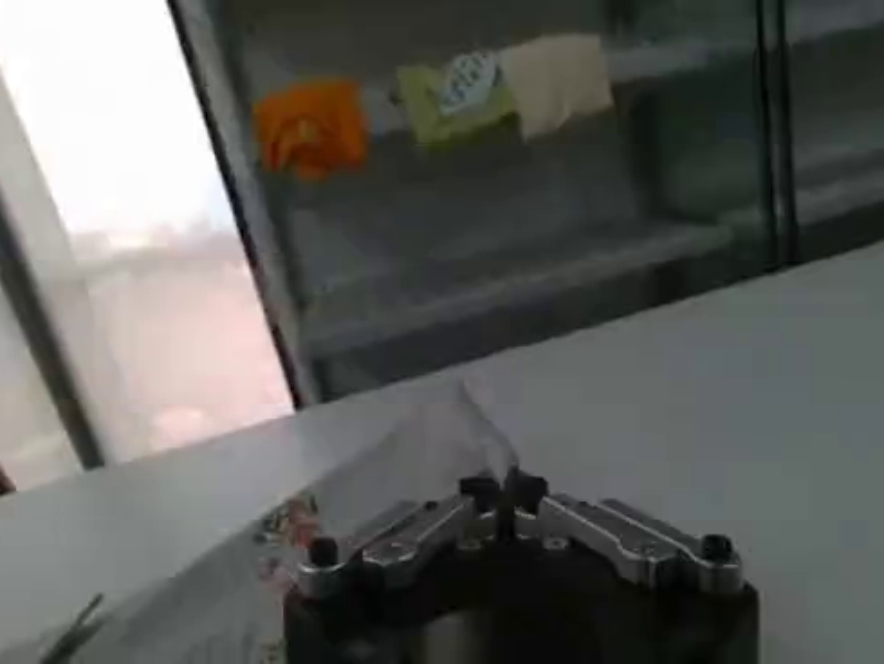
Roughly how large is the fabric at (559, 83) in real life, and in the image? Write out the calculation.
Physical size ≈ 15.0 cm
Opposite edges: (545, 37), (571, 118)
Apparent size = sqrt((571 - 545)^2 + (118 - 37)^2) = 85 px
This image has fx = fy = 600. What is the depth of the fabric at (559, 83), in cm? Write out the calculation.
Distance from the camera = focal length * physical size / apparent size = 600 * 15.0 / 85 = 105.9 cm
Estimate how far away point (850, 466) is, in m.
0.320
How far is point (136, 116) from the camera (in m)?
1.459
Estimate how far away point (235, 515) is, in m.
0.418
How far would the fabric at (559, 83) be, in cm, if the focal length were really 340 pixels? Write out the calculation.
Distance from the camera = focal length * physical size / apparent size = 340 * 15.0 / 85 = 60.0 cm
